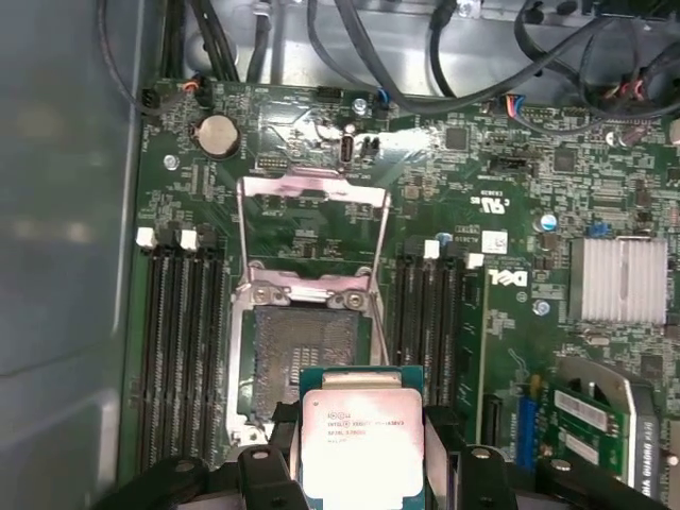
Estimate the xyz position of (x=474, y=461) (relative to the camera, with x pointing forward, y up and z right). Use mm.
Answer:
(101, -49, 33)

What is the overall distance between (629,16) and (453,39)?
84 millimetres

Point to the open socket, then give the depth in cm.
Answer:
[307,346], 21.2 cm

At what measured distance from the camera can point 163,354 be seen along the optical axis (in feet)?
0.69

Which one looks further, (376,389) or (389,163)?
(389,163)

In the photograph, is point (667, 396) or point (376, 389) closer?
point (376, 389)

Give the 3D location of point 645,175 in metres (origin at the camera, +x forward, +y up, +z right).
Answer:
(0.223, 0.045, 0.164)

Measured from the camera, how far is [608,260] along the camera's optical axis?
0.699ft

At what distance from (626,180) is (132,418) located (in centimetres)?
28.6

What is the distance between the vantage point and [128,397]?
0.691ft

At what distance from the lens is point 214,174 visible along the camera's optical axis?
0.709 ft

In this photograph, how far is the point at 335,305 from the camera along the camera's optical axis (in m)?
0.21

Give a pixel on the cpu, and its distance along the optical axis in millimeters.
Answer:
(359, 455), 143 millimeters

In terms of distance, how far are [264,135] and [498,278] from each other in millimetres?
143

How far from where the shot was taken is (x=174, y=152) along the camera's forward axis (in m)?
0.21

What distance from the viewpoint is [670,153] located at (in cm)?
22.4

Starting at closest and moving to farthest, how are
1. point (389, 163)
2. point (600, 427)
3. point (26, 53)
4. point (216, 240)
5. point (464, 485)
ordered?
1. point (464, 485)
2. point (26, 53)
3. point (600, 427)
4. point (216, 240)
5. point (389, 163)

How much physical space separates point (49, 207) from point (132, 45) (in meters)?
0.10

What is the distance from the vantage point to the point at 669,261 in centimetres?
22.2
